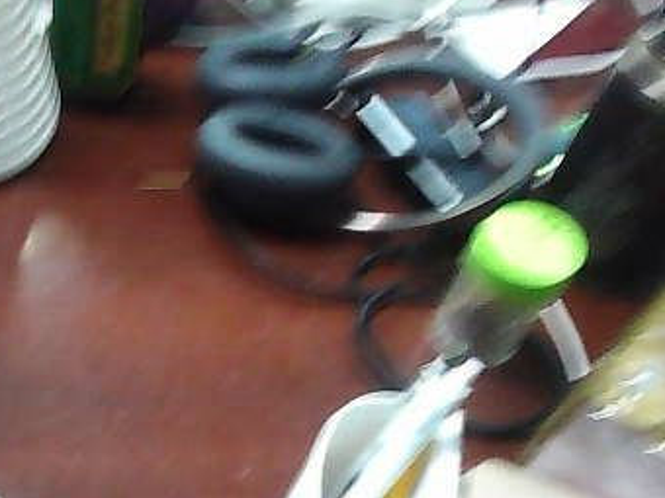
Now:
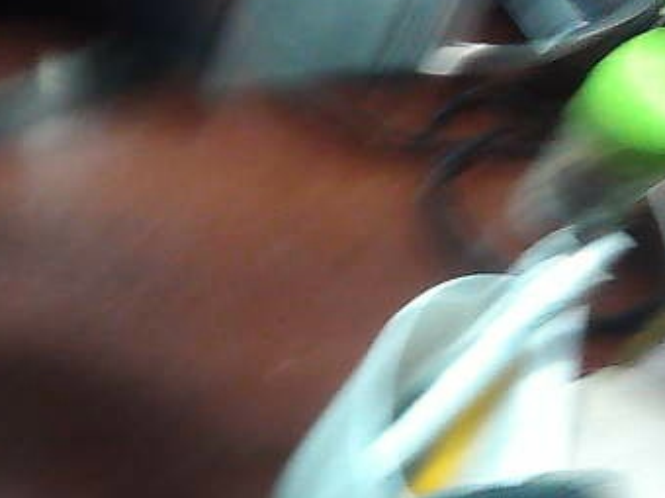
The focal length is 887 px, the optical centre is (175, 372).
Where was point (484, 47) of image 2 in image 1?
[386, 217]
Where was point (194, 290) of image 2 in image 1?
[166, 413]
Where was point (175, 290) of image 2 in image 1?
[150, 414]
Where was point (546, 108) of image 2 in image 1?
[440, 262]
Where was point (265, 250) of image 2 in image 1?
[222, 380]
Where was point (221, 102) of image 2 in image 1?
[179, 263]
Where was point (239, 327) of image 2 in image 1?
[205, 442]
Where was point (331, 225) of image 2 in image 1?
[274, 359]
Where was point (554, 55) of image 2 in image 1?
[442, 222]
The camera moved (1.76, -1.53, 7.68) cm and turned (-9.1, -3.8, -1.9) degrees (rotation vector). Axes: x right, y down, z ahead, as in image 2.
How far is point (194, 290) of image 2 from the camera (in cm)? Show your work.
Same point in image 1: (166, 413)
Lens distortion: small
With the camera's turn undone = (166, 413) rotated by (9.1, 3.8, 1.9) degrees = (226, 272)
Shift in x = 226 − 194 = 32 px
Pixels from centre = 226 − 175 = 51 px
Depth = (focal length × move right − pixels from centre × move ahead) ÷ shift = (887 × 1.76 − 51 × 7.68) ÷ 32 = (1561.12 − 391.68) ÷ 32 = 1169.44 ÷ 32 = 36.5 cm
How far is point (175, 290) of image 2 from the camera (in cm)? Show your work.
Same point in image 1: (150, 414)
Lens distortion: small
With the camera's turn undone = (150, 414) rotated by (9.1, 3.8, 1.9) degrees = (210, 273)
Shift in x = 210 − 175 = 35 px
Pixels from centre = 210 − 175 = 35 px
Depth = (focal length × move right − pixels from centre × move ahead) ÷ shift = (887 × 1.76 − 35 × 7.68) ÷ 35 = (1561.12 − 268.8) ÷ 35 = 1292.32 ÷ 35 = 36.9 cm
